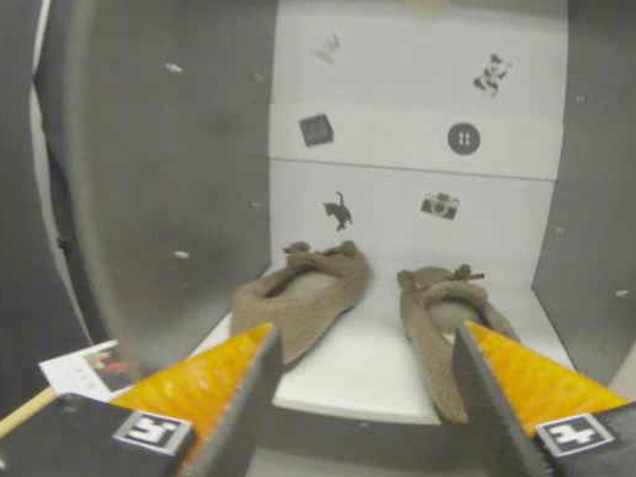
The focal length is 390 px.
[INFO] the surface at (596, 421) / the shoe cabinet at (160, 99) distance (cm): 29.4
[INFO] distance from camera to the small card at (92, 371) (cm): 53.2
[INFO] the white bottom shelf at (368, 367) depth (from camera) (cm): 31.9
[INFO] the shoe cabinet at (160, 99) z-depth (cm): 24.1
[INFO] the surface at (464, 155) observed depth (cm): 39.1
